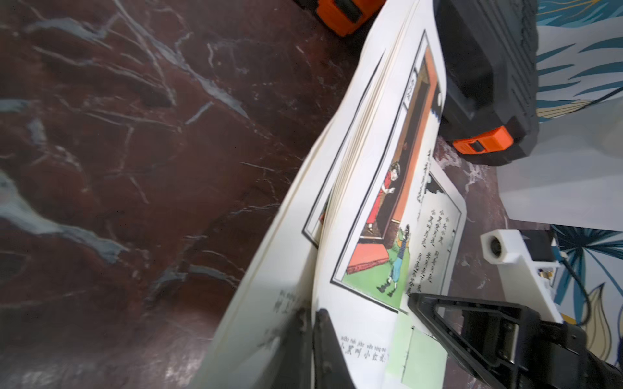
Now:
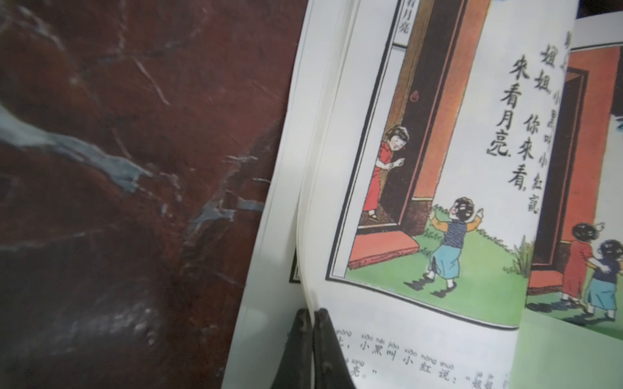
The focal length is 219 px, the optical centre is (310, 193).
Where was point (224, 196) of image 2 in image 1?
[180, 263]
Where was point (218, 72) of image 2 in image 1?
[186, 181]
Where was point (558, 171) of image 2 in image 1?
hidden
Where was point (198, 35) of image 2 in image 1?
[175, 159]
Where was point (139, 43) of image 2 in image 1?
[133, 165]
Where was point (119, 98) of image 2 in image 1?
[114, 200]
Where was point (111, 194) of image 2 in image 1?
[97, 265]
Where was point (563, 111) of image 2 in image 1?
hidden
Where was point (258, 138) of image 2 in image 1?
[208, 223]
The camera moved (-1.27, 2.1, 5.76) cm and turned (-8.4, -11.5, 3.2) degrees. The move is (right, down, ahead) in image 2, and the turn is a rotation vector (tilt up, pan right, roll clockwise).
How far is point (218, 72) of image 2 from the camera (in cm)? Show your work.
In image 1: (186, 181)
Lens distortion: small, but non-square pixels can throw off triangulation
Depth: about 8.6 cm
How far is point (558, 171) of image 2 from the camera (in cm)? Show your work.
In image 1: hidden, so can't triangulate
Depth: about 12.2 cm
